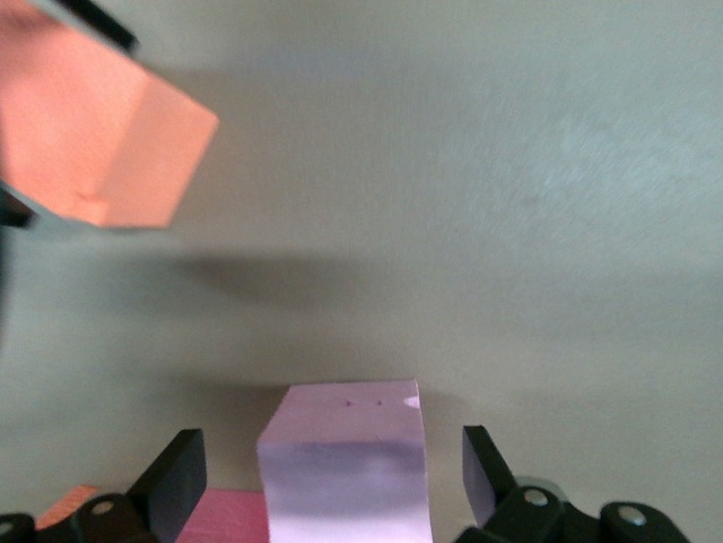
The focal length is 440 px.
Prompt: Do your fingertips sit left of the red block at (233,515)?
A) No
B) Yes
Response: A

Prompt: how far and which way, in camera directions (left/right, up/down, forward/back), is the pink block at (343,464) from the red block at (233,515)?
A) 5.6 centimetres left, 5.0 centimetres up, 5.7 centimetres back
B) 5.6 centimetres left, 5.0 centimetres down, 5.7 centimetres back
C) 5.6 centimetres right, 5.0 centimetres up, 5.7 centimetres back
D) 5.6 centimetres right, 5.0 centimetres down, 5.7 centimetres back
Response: C

